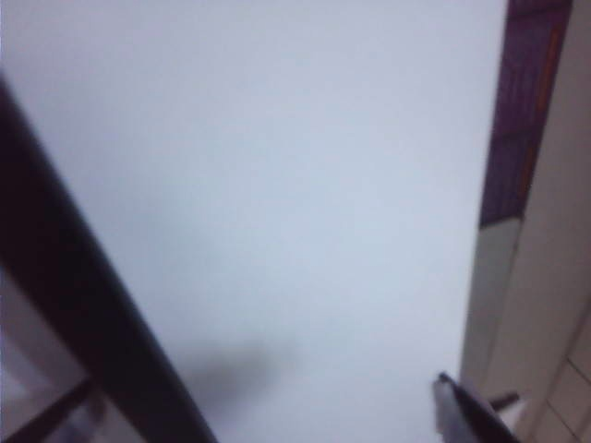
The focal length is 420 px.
Work out how far the spot at (529, 20) is from the camera's viewpoint.
Approximately 1.2 meters.
Estimate the camera's range to the spot at (488, 173).
Approximately 1.5 meters.
camera to the spot at (514, 359) distance pls
Approximately 2.3 meters.
